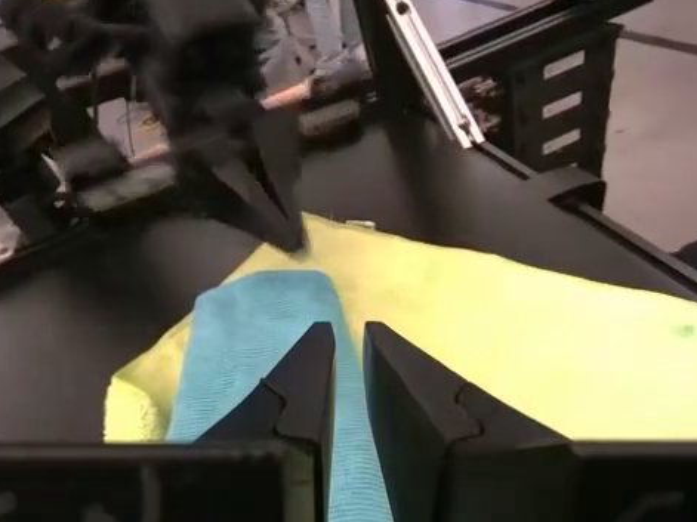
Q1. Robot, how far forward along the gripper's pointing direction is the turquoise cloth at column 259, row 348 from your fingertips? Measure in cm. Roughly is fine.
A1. 11 centimeters

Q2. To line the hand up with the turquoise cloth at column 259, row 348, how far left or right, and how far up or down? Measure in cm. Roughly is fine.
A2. Left 3 centimeters / down 6 centimeters

